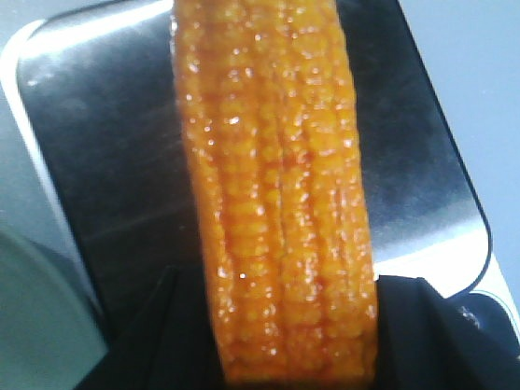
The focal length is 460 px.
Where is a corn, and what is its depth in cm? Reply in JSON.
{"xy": [264, 81], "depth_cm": 9.4}
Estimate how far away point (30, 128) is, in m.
0.140
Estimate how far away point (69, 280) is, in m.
0.145
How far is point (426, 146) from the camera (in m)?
0.174
